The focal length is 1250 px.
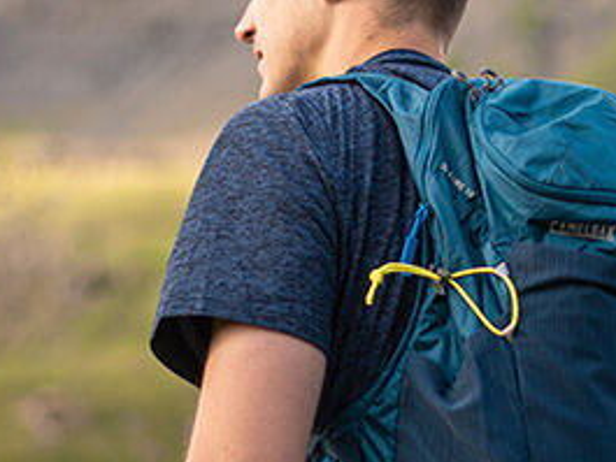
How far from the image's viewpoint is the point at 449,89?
2934mm

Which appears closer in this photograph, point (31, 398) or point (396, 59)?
point (396, 59)

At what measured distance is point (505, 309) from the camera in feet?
8.82

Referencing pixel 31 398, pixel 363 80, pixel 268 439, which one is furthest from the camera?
pixel 31 398

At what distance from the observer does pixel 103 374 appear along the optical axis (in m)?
68.8

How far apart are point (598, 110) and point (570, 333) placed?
1.85ft

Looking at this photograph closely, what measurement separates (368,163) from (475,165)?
0.25m

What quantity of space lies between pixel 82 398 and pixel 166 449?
608 cm

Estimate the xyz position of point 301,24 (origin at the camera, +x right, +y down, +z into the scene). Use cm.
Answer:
(-2, -57, 344)

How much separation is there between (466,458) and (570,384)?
27 centimetres

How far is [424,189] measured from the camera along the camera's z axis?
2855mm

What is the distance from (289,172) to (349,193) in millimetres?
180

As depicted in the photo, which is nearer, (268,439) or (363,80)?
(268,439)

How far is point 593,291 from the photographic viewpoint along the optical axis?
267 cm

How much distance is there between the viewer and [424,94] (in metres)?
3.04

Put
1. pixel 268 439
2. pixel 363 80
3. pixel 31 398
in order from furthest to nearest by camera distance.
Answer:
pixel 31 398 → pixel 363 80 → pixel 268 439

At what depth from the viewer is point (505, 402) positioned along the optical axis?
261 cm

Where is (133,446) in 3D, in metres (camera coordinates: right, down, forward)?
(-8.40, 10.44, 60.40)

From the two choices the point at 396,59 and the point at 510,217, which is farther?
the point at 396,59

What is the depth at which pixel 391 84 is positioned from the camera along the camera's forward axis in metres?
3.04

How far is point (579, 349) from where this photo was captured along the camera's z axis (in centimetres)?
263

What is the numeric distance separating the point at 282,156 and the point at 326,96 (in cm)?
26

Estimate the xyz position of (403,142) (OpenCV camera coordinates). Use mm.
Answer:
(228, -211, 2962)
